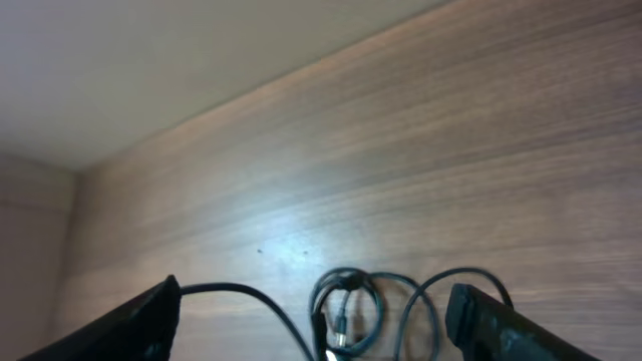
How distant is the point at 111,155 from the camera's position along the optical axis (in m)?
0.798

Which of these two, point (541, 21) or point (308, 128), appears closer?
point (541, 21)

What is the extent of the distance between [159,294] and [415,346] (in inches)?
13.67

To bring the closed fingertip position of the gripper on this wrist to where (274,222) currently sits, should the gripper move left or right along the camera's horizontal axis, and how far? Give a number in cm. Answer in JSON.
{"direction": "left", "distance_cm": 6.6}

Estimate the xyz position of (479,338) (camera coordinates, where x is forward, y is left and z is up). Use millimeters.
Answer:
(80, -40, -40)

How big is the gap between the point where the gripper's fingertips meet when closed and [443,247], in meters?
0.311

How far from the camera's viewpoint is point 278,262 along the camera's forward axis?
1.557 feet

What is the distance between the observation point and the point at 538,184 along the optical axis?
33.7cm

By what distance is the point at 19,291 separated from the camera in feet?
2.356

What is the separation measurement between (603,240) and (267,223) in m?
0.400

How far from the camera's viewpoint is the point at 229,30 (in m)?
0.466

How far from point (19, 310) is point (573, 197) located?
1026 millimetres

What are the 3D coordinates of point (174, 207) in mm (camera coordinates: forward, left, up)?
(629, 279, -54)

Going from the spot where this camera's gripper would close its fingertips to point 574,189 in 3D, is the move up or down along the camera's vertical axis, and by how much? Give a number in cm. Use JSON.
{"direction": "up", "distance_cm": 2.5}

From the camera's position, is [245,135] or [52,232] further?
[52,232]

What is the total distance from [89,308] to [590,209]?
874 millimetres

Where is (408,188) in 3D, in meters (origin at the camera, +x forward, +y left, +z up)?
(0.405, -0.113, -0.011)

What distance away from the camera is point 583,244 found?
0.306 meters

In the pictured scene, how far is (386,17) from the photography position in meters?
0.464

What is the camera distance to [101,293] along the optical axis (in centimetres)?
68.0

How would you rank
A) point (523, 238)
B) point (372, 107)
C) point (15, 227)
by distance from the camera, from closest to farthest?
point (523, 238), point (372, 107), point (15, 227)

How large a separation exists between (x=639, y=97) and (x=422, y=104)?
0.208m

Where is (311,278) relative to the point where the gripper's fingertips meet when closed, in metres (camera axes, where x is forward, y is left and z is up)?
(0.347, 0.008, -0.099)

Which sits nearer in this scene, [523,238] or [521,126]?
[523,238]

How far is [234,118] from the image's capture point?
605 millimetres

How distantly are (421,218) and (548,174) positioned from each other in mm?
137

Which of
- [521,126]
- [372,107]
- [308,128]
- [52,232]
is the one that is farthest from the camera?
[52,232]
